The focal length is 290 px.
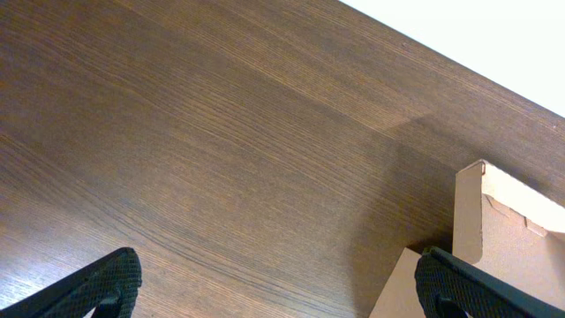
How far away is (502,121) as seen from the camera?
1.434 ft

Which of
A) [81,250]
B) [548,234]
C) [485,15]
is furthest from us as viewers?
[548,234]

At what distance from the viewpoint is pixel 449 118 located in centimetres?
42.8

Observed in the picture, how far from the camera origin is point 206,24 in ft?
1.309

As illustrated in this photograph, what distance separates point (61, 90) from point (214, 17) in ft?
0.739

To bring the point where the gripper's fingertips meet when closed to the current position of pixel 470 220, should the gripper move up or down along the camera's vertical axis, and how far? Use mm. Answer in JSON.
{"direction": "down", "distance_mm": 35}

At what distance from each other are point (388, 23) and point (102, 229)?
19.26 inches

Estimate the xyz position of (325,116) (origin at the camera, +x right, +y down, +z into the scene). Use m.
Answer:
(0.059, -0.062, 0.408)

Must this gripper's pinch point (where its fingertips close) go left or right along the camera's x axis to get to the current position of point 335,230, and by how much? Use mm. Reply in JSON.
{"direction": "right", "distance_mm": 74}

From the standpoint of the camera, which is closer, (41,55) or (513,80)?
(41,55)

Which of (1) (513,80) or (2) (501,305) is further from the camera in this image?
(1) (513,80)

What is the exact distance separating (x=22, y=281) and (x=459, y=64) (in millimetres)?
671

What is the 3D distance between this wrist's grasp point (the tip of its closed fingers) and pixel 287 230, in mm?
305

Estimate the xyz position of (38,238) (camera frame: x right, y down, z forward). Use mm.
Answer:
(-311, 99, 360)

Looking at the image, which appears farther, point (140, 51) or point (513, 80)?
point (513, 80)

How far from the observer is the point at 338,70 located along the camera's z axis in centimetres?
41.4

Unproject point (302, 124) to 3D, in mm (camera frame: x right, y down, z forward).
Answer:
(27, -50, 404)

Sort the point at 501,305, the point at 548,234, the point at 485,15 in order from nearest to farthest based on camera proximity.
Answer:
the point at 501,305, the point at 485,15, the point at 548,234

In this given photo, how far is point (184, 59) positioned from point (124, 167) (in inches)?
6.56

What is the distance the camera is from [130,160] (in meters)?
0.378

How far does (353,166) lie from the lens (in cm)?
40.9

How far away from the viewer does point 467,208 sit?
13.30 inches

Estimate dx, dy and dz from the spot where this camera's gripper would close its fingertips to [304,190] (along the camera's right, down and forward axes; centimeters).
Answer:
(3.0, 0.9, 30.4)

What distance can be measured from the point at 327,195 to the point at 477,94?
0.282m

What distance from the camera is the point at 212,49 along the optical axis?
0.398 metres

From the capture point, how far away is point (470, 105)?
0.433 meters

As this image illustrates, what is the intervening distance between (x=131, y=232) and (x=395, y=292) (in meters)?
0.361
